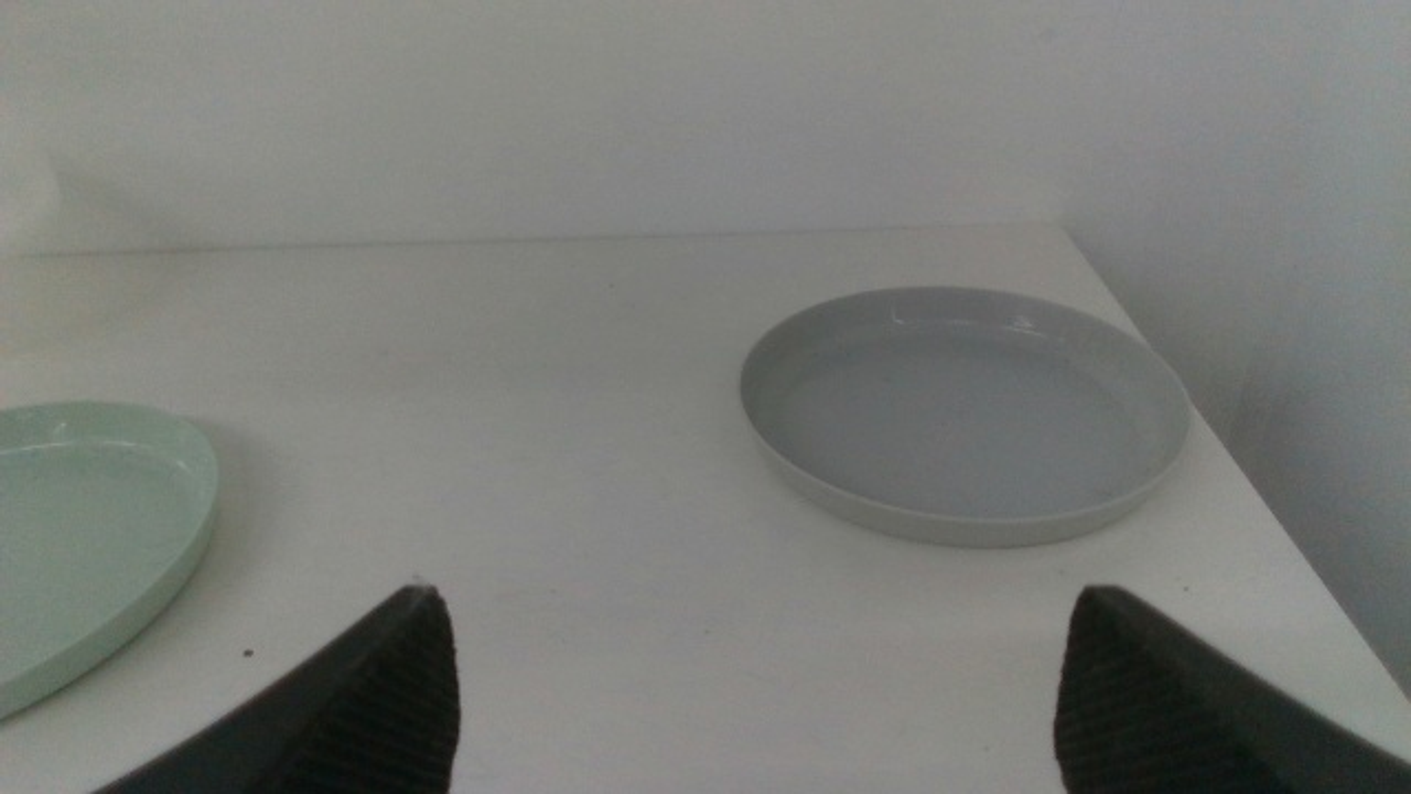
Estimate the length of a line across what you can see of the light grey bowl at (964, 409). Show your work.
Physical size ≈ 17.9 cm
Edges: (740, 394), (1185, 439)
Size in pixels = √((1185 - 740)² + (439 - 394)²) = 447 px
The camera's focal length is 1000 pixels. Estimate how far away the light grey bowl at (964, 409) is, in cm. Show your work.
Distance = focal length · physical size / size in pixels = 1000 · 17.9 / 447 = 40.0 cm
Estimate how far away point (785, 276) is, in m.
0.570
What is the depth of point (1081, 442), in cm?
41.5
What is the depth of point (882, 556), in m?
0.364
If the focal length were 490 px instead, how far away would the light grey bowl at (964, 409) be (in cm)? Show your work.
Distance = focal length · physical size / size in pixels = 490 · 17.9 / 447 = 19.6 cm
